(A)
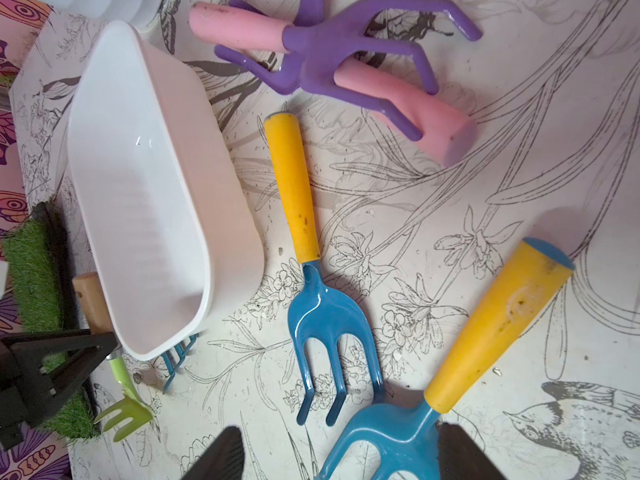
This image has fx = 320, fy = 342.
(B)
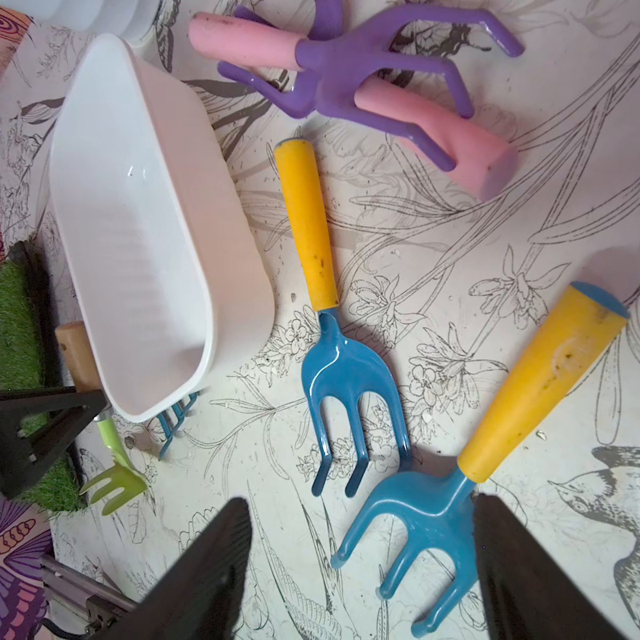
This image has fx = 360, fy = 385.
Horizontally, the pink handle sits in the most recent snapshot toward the right.
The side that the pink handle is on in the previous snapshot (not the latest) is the right.
